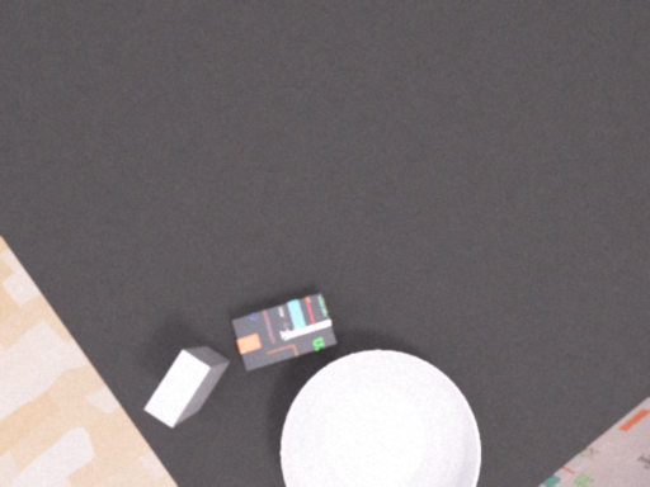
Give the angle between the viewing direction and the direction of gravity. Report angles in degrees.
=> ~7°.
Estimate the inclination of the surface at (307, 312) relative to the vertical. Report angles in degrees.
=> ~90°.
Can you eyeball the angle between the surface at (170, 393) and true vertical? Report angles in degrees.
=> ~90°.
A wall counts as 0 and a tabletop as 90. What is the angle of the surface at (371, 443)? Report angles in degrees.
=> ~90°.
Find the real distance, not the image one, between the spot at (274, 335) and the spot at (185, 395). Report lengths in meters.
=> ~0.11 m.
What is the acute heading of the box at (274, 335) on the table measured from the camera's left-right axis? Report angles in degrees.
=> ~17°.
